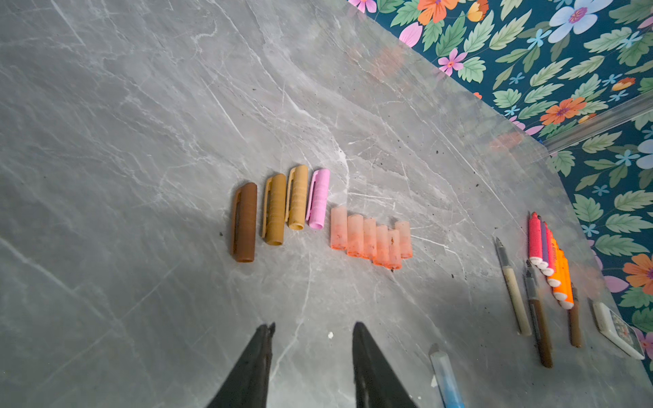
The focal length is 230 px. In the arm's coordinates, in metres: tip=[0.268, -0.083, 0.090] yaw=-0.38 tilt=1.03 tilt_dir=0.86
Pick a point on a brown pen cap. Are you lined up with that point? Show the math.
Brown pen cap: pixel (243, 211)
Spot straight below the gripper: (262, 333)
Error right in the image: about -0.026 m
Error up in the image: about 0.076 m
Image right, in the arm's axes = (cos(yaw), sin(yaw)) = (cos(-0.38), sin(-0.38)) = (0.929, -0.371)
Image up, in the arm's axes = (-sin(yaw), cos(yaw)) = (0.371, 0.929)
Move = error right * image right + error up * image up = -0.026 * (0.929, -0.371) + 0.076 * (0.371, 0.929) = (0.004, 0.080) m
New position = tip + move = (0.268, -0.083) + (0.004, 0.080) = (0.272, -0.003) m
Distance to move = sqrt(0.004^2 + 0.080^2) = 0.080 m
Lined up (within 0.02 m)? 0.080 >= 0.02, so no
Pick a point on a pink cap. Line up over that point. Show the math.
Pink cap: pixel (318, 191)
Spot straight below the gripper: (262, 333)
Error right in the image: about 0.036 m
Error up in the image: about 0.108 m
Image right, in the arm's axes = (cos(yaw), sin(yaw)) = (cos(-0.38), sin(-0.38)) = (0.929, -0.371)
Image up, in the arm's axes = (-sin(yaw), cos(yaw)) = (0.371, 0.929)
Move = error right * image right + error up * image up = 0.036 * (0.929, -0.371) + 0.108 * (0.371, 0.929) = (0.074, 0.087) m
New position = tip + move = (0.268, -0.083) + (0.074, 0.087) = (0.342, 0.004) m
Distance to move = sqrt(0.074^2 + 0.087^2) = 0.114 m
Lined up to begin with (within 0.02 m)? 0.114 >= 0.02, so no
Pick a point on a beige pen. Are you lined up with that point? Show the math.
Beige pen: pixel (508, 274)
Spot straight below the gripper: (262, 333)
Error right in the image: about 0.346 m
Error up in the image: about 0.067 m
Image right, in the arm's axes = (cos(yaw), sin(yaw)) = (cos(-0.38), sin(-0.38)) = (0.929, -0.371)
Image up, in the arm's axes = (-sin(yaw), cos(yaw)) = (0.371, 0.929)
Move = error right * image right + error up * image up = 0.346 * (0.929, -0.371) + 0.067 * (0.371, 0.929) = (0.346, -0.066) m
New position = tip + move = (0.268, -0.083) + (0.346, -0.066) = (0.614, -0.149) m
Distance to move = sqrt(0.346^2 + (-0.066)^2) = 0.352 m
Lined up (within 0.02 m)? 0.352 >= 0.02, so no
